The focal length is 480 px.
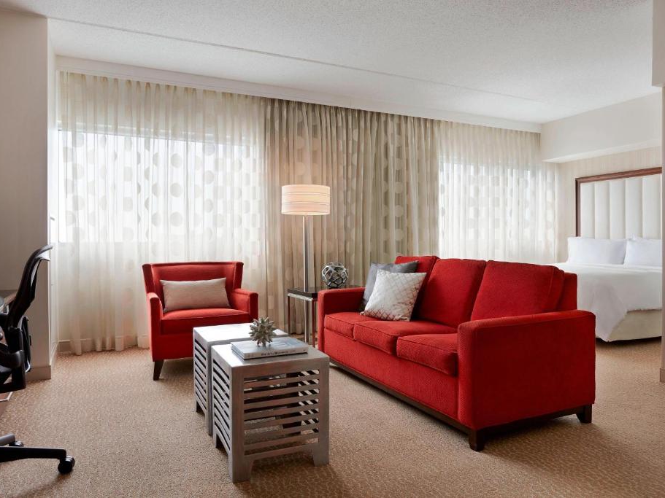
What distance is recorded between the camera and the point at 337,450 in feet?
7.91

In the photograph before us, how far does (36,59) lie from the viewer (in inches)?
142

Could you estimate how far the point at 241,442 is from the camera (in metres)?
2.12

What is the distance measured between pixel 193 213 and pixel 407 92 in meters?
2.70

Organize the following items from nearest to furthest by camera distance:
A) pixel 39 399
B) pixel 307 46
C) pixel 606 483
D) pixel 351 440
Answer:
pixel 606 483 → pixel 351 440 → pixel 39 399 → pixel 307 46

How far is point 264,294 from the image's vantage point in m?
5.18

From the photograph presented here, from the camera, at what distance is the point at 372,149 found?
5.75 metres

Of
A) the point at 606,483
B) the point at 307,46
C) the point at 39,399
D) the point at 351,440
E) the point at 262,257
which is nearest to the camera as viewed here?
the point at 606,483

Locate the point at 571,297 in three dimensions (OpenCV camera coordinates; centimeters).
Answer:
(143, 29, 288)

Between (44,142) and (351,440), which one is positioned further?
(44,142)

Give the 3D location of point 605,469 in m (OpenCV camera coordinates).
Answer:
(1.24, 1.00, 2.20)

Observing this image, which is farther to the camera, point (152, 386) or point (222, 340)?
point (152, 386)

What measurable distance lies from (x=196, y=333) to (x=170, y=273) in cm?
155

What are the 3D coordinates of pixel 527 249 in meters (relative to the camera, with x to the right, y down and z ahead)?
(2.82, 0.00, 7.00)

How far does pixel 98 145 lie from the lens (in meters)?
4.51

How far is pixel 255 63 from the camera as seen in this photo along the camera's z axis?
4455 mm

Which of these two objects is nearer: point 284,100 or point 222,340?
point 222,340

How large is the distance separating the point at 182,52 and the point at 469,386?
359 cm

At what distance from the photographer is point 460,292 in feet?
11.1

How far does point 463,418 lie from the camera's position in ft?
8.00

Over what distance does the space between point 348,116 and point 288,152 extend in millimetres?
888

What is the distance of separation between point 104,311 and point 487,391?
361 cm

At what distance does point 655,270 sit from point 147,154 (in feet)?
17.3
